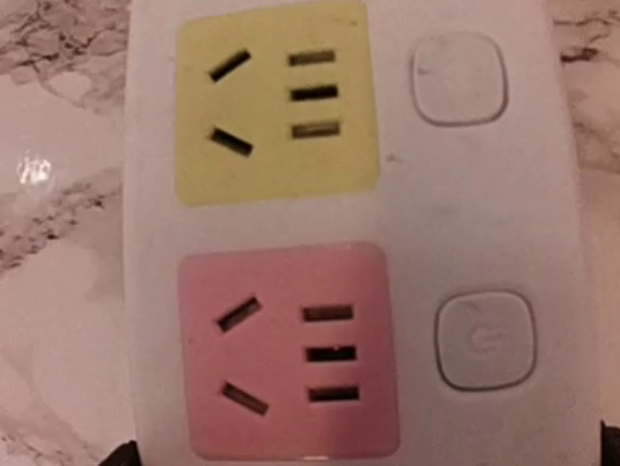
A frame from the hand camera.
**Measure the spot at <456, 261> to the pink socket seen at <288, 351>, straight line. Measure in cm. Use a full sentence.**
distance from the spot at <456, 261> to the pink socket seen at <288, 351> is roughly 2.9 centimetres

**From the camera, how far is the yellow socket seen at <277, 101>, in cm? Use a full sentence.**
Measured from the camera, the yellow socket seen at <277, 101> is 8.8 centimetres away.

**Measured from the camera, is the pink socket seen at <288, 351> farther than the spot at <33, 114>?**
No.

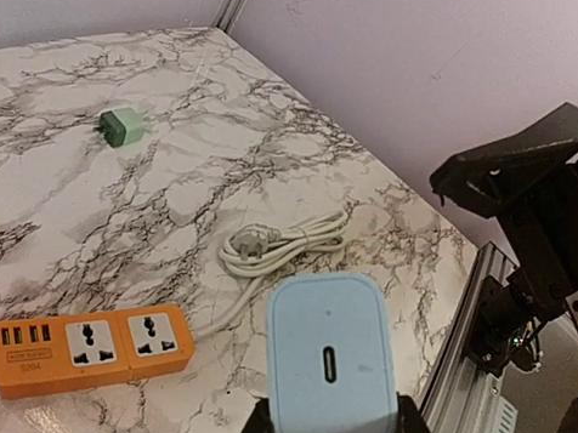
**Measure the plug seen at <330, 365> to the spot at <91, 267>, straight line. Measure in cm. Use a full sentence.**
distance from the plug seen at <330, 365> to the spot at <91, 267> is roughly 31.9 centimetres

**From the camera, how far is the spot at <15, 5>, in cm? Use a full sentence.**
Measured from the camera, the spot at <15, 5> is 44.6 centimetres away.

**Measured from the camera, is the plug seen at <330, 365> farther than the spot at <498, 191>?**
No.

